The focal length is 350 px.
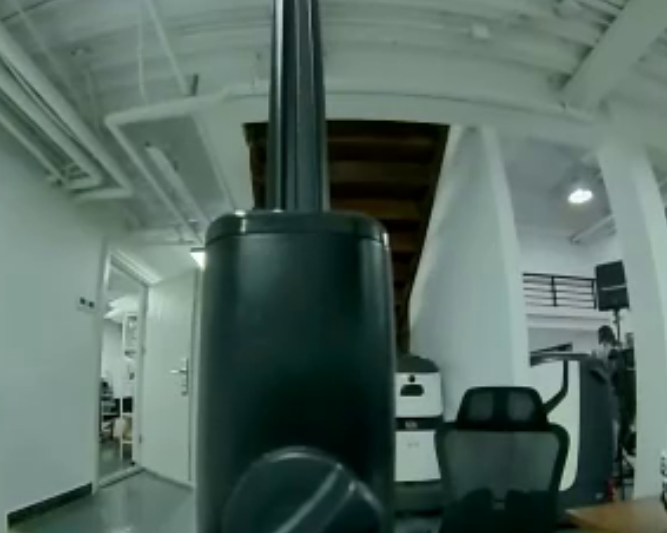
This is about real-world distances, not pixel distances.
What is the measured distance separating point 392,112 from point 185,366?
2595mm

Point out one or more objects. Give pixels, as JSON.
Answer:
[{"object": "round knob", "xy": [305, 512]}, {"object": "frame post", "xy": [293, 338]}]

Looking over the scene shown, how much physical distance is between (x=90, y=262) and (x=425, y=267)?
2.65 metres

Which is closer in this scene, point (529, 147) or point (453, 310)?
point (453, 310)

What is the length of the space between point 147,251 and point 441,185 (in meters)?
2.80

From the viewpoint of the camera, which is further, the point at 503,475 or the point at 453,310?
the point at 453,310

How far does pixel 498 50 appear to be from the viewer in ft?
6.02

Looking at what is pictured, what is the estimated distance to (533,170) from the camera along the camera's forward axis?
11.625 feet

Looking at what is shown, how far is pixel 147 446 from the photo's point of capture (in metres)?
2.74

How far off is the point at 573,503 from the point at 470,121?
2.25 m

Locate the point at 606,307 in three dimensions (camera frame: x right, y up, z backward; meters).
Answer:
(2.006, -0.203, -2.359)

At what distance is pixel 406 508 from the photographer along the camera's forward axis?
1693 mm

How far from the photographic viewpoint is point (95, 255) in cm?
251.4

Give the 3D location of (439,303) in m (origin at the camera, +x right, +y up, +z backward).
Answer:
(0.772, -0.248, -2.590)

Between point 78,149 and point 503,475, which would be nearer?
point 503,475

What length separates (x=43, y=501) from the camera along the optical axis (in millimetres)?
1430

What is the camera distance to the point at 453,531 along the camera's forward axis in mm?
1090

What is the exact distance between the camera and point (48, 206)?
195.3cm
